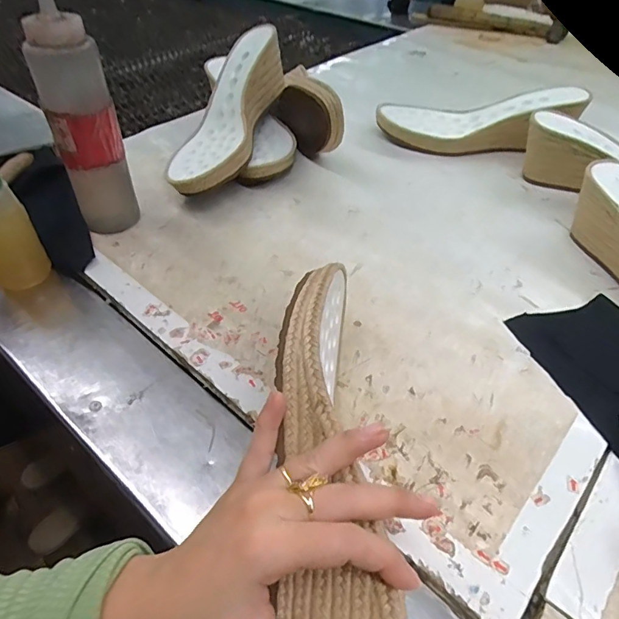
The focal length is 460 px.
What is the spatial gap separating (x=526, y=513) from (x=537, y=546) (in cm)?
1.9

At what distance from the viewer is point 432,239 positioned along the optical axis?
487 mm

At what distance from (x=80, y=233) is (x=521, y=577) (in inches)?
19.32

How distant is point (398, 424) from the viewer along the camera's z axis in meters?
0.331

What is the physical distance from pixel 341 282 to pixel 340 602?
20.8 cm

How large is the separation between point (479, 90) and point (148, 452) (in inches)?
30.22

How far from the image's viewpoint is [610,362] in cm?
37.1

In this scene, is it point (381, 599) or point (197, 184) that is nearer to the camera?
point (381, 599)

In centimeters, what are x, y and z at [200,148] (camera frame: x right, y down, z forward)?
(-12.5, -18.4, 53.2)

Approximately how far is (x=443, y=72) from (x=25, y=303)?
770mm

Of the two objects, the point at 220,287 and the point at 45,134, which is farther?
the point at 45,134

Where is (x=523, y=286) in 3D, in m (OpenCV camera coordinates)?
(0.201, -0.021, 0.435)

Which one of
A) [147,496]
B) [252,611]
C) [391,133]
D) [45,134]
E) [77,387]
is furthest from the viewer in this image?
[45,134]

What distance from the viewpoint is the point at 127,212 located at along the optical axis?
19.53 inches

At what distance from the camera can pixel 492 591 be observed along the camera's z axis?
0.263 meters

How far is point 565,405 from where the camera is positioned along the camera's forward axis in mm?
344

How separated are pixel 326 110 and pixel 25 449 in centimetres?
103.6

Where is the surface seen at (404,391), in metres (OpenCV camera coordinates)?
(0.072, 0.062, 0.351)

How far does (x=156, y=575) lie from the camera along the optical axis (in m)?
0.224

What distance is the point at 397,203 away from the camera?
0.536 metres

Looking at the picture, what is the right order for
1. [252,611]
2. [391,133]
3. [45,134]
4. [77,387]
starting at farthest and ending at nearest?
[45,134]
[391,133]
[77,387]
[252,611]

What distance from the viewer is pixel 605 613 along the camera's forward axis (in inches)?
9.93

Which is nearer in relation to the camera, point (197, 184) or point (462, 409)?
point (462, 409)
